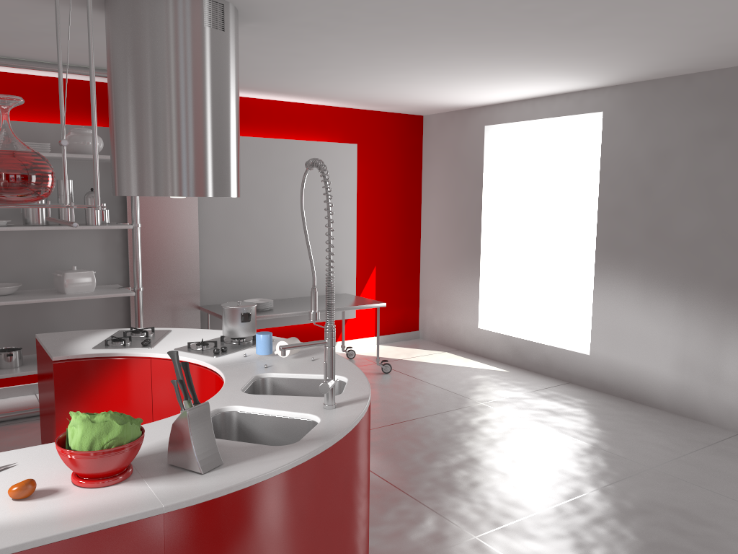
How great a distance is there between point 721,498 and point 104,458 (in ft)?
11.1

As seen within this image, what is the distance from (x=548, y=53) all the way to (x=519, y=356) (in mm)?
3134

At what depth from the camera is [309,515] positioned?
198 centimetres

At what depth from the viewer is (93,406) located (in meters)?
3.18

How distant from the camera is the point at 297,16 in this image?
3364mm

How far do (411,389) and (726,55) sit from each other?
3.42m

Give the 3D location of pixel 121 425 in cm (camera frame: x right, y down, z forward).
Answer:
(-66, 40, 170)

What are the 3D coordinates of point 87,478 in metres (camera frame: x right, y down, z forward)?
(-0.76, 0.54, 1.71)

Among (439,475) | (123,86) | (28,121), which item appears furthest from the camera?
(28,121)

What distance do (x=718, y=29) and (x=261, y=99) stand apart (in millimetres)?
4018

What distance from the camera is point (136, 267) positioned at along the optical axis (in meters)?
5.08

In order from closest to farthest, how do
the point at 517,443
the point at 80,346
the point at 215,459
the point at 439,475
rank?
the point at 215,459
the point at 80,346
the point at 439,475
the point at 517,443

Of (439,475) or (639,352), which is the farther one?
(639,352)

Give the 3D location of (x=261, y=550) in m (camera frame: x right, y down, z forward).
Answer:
(-0.31, 0.78, 1.82)

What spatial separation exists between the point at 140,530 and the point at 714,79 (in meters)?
4.77

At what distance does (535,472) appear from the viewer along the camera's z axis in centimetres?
391

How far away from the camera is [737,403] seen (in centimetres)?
462

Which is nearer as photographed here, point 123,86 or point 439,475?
point 123,86

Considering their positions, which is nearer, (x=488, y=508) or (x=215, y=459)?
(x=215, y=459)

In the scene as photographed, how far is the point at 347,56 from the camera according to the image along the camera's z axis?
4.31 m

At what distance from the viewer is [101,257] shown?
17.2 ft

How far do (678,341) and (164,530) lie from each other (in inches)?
175

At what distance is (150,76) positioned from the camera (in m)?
2.97
